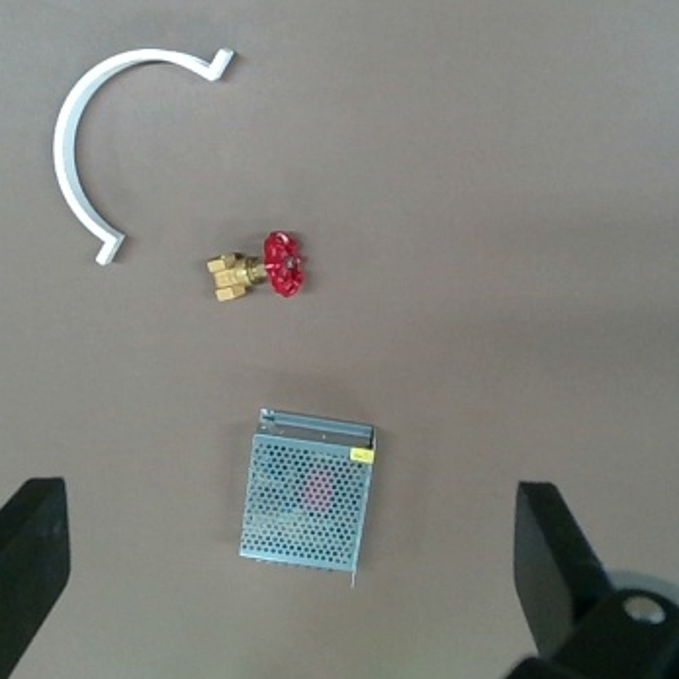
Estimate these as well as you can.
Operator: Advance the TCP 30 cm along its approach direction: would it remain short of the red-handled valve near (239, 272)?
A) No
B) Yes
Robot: B
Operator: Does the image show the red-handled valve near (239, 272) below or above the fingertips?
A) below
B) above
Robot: B
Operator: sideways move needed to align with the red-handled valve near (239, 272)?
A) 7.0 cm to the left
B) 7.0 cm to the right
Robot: A
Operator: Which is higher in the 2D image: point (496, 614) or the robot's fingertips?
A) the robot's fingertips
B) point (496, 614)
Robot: A
